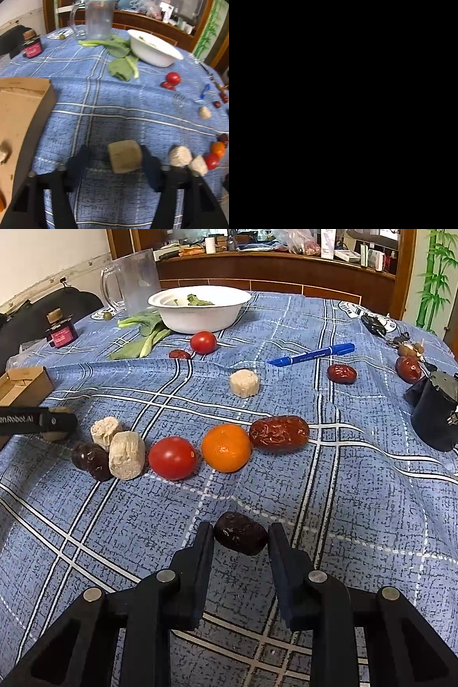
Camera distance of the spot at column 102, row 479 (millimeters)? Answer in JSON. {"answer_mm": 172}
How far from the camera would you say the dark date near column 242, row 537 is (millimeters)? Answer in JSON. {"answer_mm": 113}
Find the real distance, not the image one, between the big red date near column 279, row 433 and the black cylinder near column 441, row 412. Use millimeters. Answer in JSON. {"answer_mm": 142}
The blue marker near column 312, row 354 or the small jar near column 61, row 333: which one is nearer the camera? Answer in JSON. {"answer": "blue marker"}
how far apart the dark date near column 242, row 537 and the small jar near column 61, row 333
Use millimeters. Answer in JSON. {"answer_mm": 557}
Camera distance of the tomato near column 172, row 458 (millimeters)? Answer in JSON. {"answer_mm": 155}
